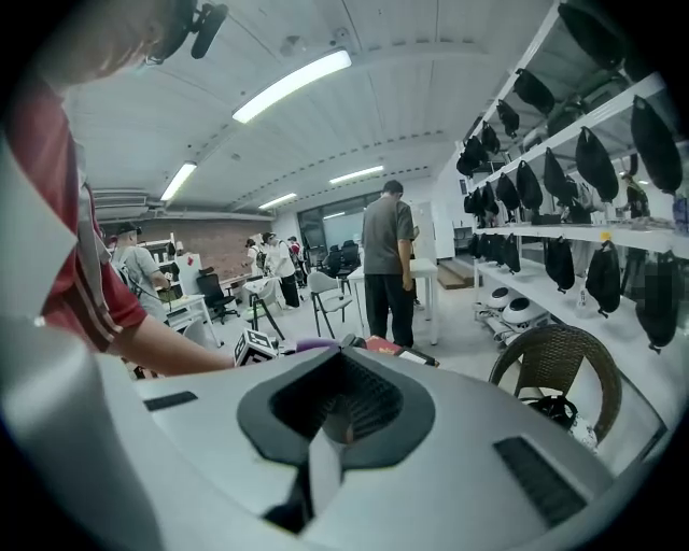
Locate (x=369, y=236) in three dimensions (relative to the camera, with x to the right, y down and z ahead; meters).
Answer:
(0.188, -0.247, 1.201)

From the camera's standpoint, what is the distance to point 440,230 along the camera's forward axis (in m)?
3.964

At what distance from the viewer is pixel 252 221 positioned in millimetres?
4767

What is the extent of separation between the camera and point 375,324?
1.329m

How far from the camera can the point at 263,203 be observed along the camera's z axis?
4.286 m

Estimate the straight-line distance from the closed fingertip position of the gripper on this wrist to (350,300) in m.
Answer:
1.732

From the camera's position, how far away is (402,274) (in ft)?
3.742

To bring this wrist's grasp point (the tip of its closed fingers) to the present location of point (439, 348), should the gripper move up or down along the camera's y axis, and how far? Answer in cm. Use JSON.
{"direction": "down", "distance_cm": 70.1}

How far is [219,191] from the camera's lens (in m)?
2.994

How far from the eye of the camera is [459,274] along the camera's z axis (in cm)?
272.6

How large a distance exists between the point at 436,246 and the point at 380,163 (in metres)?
2.635

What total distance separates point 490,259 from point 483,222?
621 millimetres

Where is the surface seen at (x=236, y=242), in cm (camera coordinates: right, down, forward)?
(-318.0, -76.7, 420.7)

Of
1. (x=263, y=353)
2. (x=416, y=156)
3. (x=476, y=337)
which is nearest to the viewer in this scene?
(x=263, y=353)

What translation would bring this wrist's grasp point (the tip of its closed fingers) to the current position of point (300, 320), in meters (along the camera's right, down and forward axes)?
(-0.713, 0.789, 2.431)

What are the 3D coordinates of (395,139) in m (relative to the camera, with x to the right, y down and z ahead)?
(0.967, -2.470, 2.531)

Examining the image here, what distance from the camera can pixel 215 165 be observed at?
209.9 cm

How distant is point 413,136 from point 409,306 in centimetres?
318.3

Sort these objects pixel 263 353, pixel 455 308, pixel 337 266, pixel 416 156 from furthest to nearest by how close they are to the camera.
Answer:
pixel 337 266 > pixel 416 156 > pixel 455 308 > pixel 263 353

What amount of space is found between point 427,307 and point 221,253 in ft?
15.986

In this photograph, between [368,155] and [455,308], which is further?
[368,155]

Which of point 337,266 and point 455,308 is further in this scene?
point 337,266

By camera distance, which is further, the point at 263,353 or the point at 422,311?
the point at 422,311

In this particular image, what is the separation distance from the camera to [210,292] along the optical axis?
2921 millimetres

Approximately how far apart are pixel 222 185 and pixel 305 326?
348.0 centimetres

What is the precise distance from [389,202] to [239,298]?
4533 mm

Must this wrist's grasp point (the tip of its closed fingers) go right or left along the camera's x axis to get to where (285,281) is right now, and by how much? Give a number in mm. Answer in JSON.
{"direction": "left", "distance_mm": 1140}
